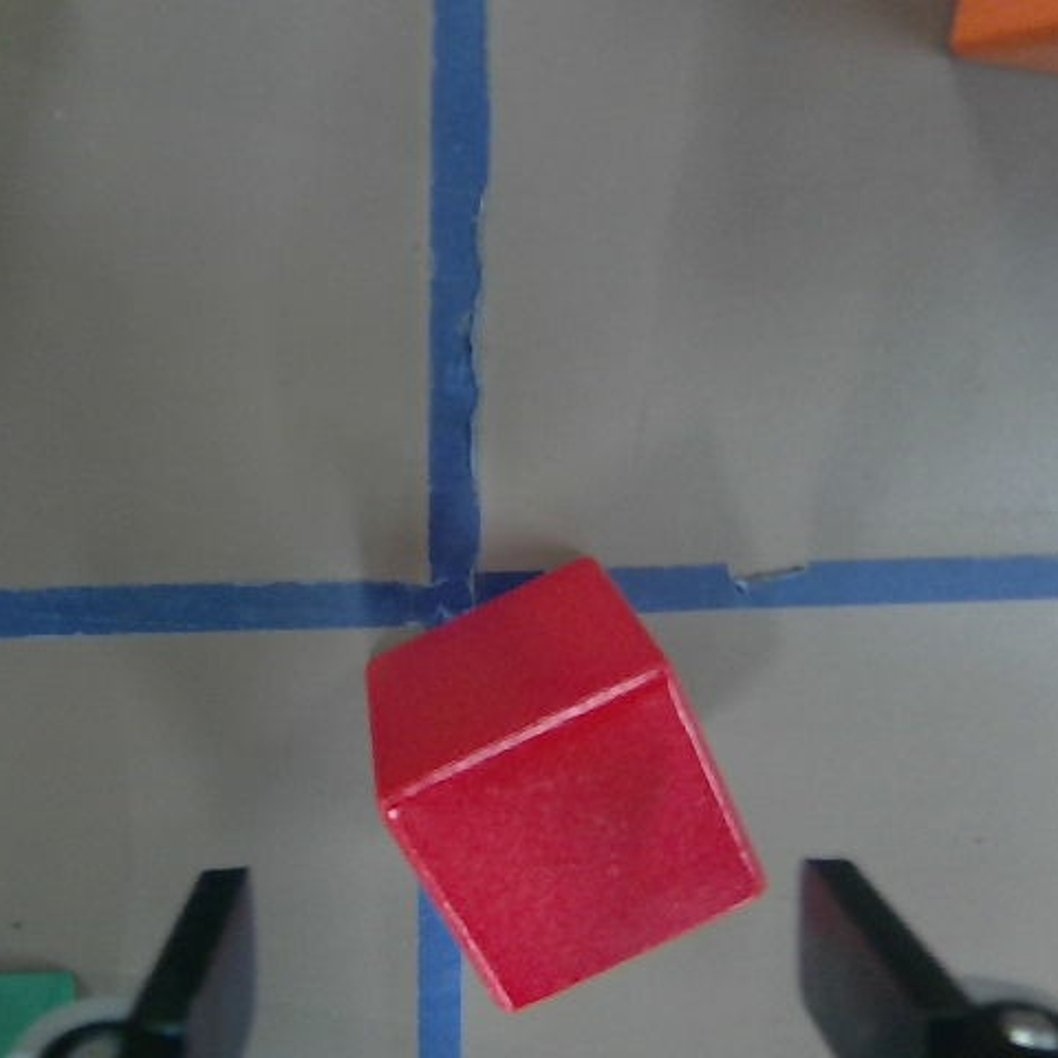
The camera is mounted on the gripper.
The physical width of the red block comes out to 2 inches.
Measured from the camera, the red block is 6 inches away.
